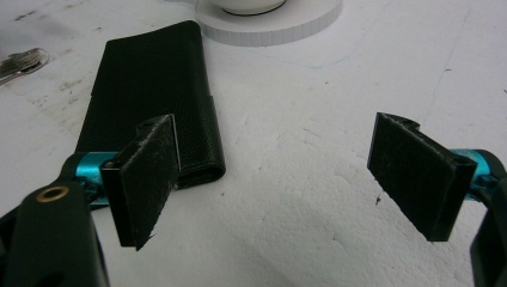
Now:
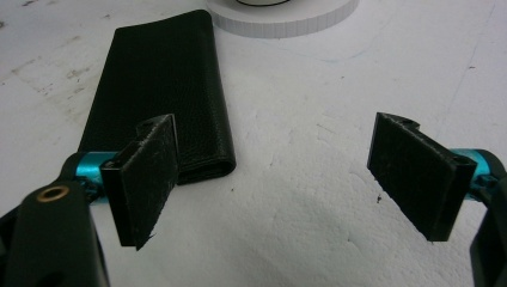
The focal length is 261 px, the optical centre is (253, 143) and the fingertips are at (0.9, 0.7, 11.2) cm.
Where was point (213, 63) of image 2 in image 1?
[202, 73]
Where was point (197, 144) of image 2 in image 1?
[188, 150]
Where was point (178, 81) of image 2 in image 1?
[168, 91]
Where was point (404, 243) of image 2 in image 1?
[386, 240]
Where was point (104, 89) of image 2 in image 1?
[97, 99]
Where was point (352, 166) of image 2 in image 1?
[337, 168]
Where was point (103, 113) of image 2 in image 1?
[96, 122]
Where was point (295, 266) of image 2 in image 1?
[283, 265]
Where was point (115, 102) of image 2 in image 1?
[107, 112]
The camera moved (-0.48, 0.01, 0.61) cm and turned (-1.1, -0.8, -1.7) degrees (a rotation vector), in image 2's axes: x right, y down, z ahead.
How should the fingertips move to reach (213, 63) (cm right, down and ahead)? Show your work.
Match in image 1: (202, 73)
Lens distortion: small
Corrected for the turn = (202, 73) rotated by (1.1, 0.8, 1.7) degrees = (208, 66)
Disparity in x = 208 - 213 = -5 px, too small to triangulate
Depth ~ 19.8 cm
Right of the camera = (x - centre x) * depth / focal length = (213 - 253) * 19.8 / 261 = -3.0 cm
Down from the camera = (y - centre y) * depth / focal length = (63 - 143) * 19.8 / 261 = -6.1 cm
From the fingertips = (right, down, depth) - fingertips = (-3.0, -6.1, 19.8) - (0.9, 0.7, 11.2) = (-3.9, -6.8, 8.6) cm
Would closing now pinch that exact spot? no
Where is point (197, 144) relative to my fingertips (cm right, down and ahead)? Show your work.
Match in image 1: (188, 150)
Lens distortion: small
Corrected for the turn = (188, 150) rotated by (1.1, 0.8, 1.7) degrees = (192, 143)
Disparity in x = 192 - 197 = -5 px, too small to triangulate
Depth ~ 14.7 cm
Right of the camera = (x - centre x) * depth / focal length = (197 - 253) * 14.7 / 261 = -3.2 cm
Down from the camera = (y - centre y) * depth / focal length = (144 - 143) * 14.7 / 261 = 0.1 cm
From the fingertips = (right, down, depth) - fingertips = (-3.2, 0.1, 14.7) - (0.9, 0.7, 11.2) = (-4.1, -0.6, 3.5) cm
Would closing now pinch that exact spot? no
